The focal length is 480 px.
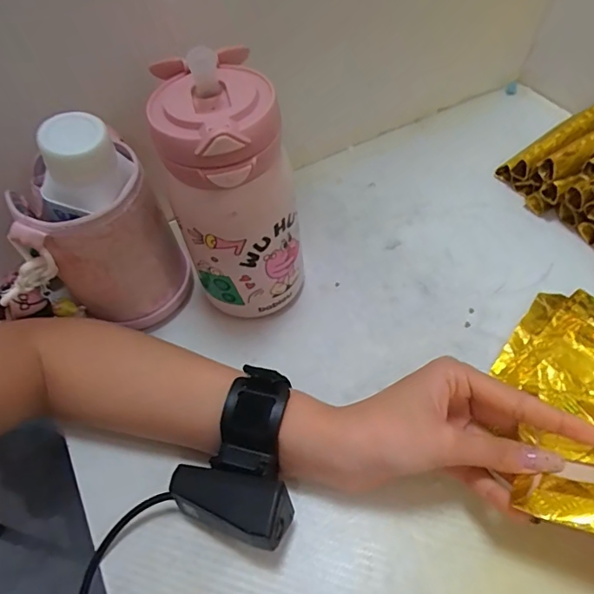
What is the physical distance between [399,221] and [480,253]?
0.252 ft

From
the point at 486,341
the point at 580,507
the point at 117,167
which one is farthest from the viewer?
the point at 486,341

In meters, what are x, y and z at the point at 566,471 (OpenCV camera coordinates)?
(0.143, 0.093, 0.257)

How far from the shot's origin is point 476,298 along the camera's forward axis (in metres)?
0.389

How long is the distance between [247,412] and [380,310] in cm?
15.1

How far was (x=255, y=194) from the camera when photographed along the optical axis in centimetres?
29.0

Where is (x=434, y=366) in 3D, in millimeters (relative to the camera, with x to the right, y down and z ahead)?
(82, 41, 287)

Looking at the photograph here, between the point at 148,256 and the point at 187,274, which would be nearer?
the point at 148,256

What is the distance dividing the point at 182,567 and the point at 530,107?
1.754 feet

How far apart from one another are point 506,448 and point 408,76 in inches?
15.52

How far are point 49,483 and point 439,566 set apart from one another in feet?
4.384

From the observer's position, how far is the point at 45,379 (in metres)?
0.301

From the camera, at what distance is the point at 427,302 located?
390 millimetres

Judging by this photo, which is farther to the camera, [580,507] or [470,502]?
[470,502]

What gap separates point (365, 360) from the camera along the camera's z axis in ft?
1.183

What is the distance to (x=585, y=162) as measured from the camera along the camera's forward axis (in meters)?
0.401

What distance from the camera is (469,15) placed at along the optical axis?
0.466 m

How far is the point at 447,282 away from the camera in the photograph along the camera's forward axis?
40.0cm

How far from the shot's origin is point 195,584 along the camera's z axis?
0.940 feet

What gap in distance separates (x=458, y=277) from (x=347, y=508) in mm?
207

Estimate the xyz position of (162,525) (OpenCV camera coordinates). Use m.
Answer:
(-0.085, 0.145, 0.306)

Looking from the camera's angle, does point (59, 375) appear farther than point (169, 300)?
No

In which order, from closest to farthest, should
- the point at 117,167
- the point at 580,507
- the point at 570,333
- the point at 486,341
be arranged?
the point at 580,507
the point at 117,167
the point at 570,333
the point at 486,341
